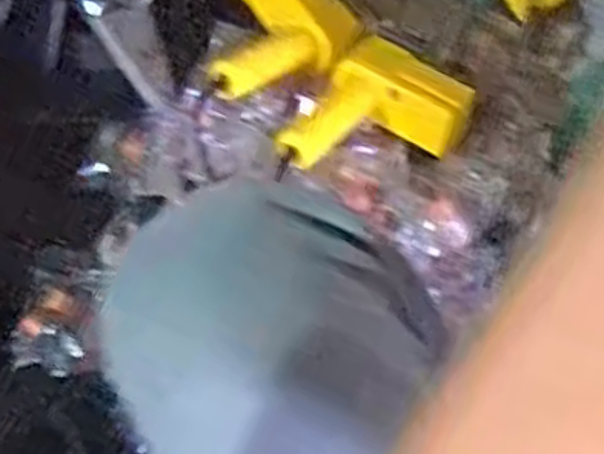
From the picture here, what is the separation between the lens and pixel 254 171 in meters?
0.798

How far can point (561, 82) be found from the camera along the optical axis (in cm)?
89.2

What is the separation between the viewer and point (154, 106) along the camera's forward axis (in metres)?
0.853

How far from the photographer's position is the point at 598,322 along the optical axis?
0.205 metres

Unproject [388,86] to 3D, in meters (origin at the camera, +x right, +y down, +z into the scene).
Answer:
(0.071, -0.116, 0.804)

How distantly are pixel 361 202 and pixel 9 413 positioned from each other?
1.043 feet

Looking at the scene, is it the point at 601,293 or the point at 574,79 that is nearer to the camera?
the point at 601,293

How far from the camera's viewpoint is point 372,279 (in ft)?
1.202

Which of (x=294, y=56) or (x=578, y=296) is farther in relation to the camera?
(x=294, y=56)

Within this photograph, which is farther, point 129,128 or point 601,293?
point 129,128

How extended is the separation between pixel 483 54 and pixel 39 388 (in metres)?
0.470

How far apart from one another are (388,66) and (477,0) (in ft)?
0.650

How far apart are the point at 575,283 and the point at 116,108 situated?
701 millimetres

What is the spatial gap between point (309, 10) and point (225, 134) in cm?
12.8

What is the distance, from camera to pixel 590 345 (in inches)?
8.11

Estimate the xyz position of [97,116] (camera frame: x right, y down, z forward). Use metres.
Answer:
(-0.175, -0.096, 0.866)

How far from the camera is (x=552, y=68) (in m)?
0.903

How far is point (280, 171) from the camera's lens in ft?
2.482

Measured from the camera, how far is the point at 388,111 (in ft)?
2.625

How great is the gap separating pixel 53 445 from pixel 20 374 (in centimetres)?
6.9

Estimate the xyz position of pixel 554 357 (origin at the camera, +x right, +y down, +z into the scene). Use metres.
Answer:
(0.055, 0.028, 0.208)
